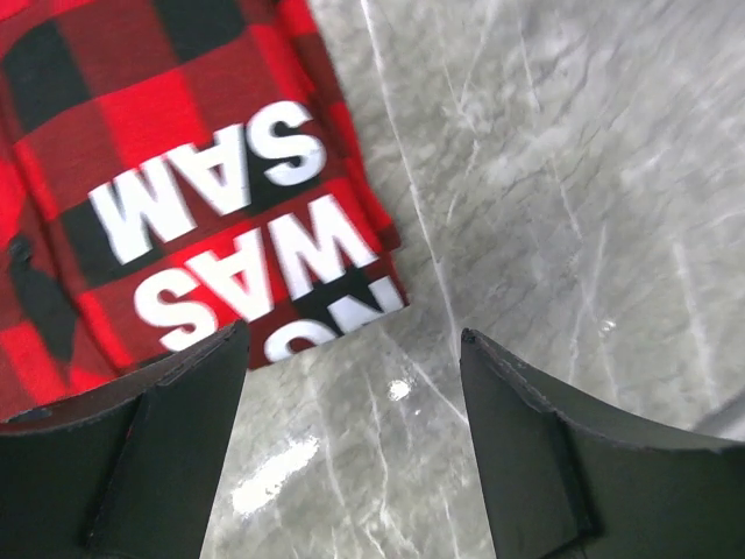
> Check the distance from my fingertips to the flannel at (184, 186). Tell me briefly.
The distance separating the flannel at (184, 186) from the fingertips is 0.108 metres.
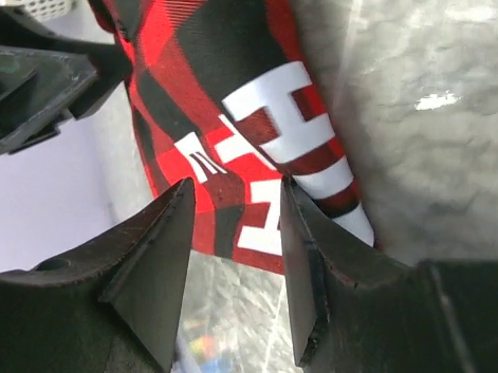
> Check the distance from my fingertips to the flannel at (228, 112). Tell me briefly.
The distance separating the flannel at (228, 112) from the fingertips is 0.029 metres.
